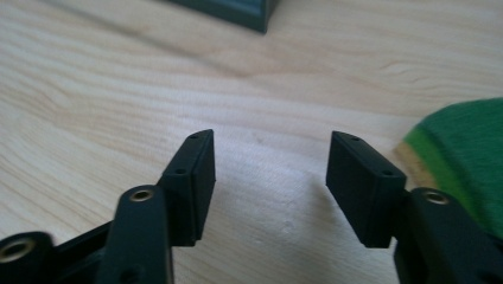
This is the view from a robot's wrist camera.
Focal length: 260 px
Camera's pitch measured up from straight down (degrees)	28
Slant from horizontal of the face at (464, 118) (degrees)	10
